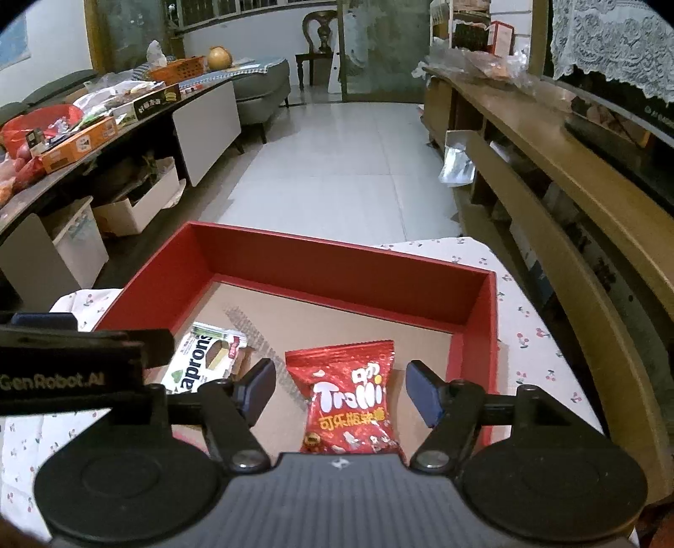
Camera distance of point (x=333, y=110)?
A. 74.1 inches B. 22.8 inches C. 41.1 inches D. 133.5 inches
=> A.
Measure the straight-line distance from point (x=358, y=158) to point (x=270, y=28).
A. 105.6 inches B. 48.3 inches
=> A.
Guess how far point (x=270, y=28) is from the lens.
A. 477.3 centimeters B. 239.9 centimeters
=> B.
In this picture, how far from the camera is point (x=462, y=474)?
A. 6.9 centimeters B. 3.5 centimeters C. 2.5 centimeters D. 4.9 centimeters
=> D.
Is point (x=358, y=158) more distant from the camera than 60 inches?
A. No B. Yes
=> A.
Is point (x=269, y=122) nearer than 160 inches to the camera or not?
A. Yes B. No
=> A.
